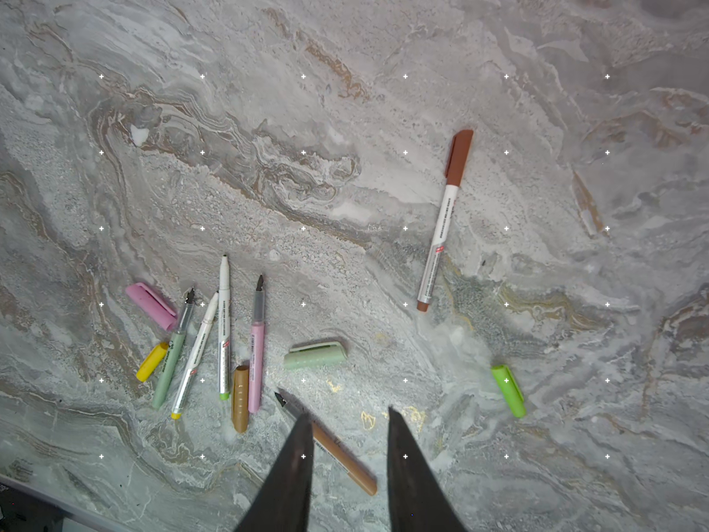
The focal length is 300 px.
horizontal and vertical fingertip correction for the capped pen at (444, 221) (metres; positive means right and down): 0.082, -0.004
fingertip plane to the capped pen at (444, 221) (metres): 0.170
